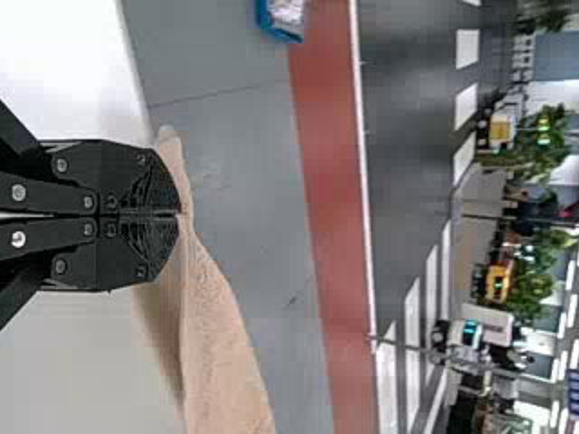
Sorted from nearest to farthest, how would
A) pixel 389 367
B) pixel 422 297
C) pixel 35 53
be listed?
pixel 35 53
pixel 389 367
pixel 422 297

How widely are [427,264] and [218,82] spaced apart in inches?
176.31

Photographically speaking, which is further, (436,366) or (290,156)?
(436,366)

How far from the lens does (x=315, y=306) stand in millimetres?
2630

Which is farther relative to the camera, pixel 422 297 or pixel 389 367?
pixel 422 297

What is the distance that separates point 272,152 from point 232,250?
554mm

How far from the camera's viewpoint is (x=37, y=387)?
0.414 m

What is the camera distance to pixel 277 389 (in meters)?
2.306

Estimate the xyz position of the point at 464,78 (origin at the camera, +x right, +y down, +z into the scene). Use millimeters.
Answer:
(2935, -2327, 6379)

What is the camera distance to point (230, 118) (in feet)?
5.762

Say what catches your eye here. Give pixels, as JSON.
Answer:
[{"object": "towel", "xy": [218, 344]}]

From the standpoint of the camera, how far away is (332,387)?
2972 millimetres

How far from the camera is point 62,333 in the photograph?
427 millimetres

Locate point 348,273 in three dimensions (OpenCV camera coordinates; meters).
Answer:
(0.462, 0.443, 3.034)

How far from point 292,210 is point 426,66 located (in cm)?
309.0

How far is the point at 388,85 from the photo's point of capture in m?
3.376

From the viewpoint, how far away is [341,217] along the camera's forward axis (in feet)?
9.285

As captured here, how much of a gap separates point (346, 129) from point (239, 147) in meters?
1.172
